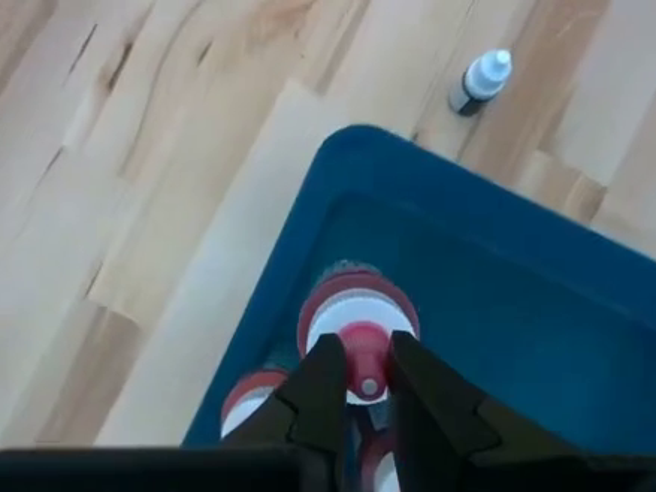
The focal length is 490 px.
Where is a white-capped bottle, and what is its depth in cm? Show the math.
Location: (483, 80)
Edge pixels: (467, 68), (496, 94)
Apparent size = √((496 − 467)² + (94 − 68)²) = 39 px
True size ≈ 1.8 cm
Depth = focal length × true size ÷ apparent size = 490 × 1.8 ÷ 39 = 22.6 cm
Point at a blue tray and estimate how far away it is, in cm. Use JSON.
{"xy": [646, 365], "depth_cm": 25.2}
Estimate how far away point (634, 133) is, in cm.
25.5
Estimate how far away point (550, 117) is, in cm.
25.4
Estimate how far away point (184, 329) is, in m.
0.246
